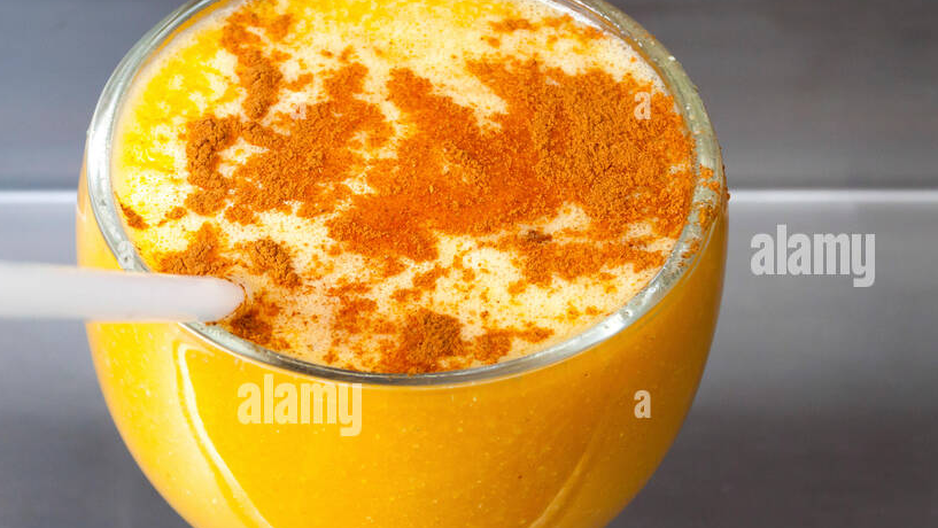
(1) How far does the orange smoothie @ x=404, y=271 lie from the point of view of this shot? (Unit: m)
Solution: 0.39
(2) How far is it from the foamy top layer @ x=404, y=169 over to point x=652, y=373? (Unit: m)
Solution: 0.06
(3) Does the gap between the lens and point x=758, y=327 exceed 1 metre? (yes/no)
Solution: no
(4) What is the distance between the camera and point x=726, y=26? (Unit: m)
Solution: 0.54
